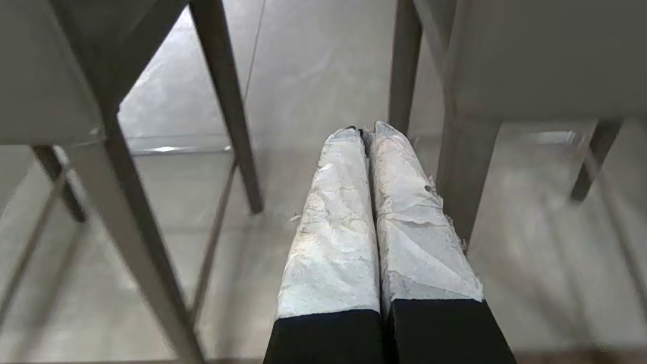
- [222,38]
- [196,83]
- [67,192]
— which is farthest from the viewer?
[196,83]

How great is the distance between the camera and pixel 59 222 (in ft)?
3.56

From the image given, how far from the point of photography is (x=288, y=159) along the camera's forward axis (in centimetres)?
120.5

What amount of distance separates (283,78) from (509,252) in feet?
2.71

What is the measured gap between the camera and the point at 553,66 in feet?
1.19

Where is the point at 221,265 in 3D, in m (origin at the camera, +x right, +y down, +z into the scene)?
(-0.202, 0.166, 0.985)

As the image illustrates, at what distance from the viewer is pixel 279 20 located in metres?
1.74

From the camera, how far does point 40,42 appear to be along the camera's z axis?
1.108 ft

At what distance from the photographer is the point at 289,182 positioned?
114.7cm

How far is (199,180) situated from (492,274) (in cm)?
67.6

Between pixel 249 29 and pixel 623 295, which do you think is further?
pixel 249 29

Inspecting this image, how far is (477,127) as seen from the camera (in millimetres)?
410

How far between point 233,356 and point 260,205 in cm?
33.2

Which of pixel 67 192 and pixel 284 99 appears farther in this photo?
pixel 284 99

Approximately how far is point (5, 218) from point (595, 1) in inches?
47.19

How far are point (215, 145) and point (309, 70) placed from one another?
0.41 meters

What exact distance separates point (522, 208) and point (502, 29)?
78.2cm

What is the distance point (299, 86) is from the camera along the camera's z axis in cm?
143.6

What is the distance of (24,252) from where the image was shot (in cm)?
83.8

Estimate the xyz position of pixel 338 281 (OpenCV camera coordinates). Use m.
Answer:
(0.003, 0.018, 0.090)

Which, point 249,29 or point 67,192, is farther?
point 249,29

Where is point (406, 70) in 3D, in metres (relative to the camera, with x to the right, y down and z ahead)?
(0.139, -0.187, 0.822)

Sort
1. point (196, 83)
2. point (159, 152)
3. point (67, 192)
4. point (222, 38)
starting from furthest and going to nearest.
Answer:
1. point (196, 83)
2. point (159, 152)
3. point (67, 192)
4. point (222, 38)
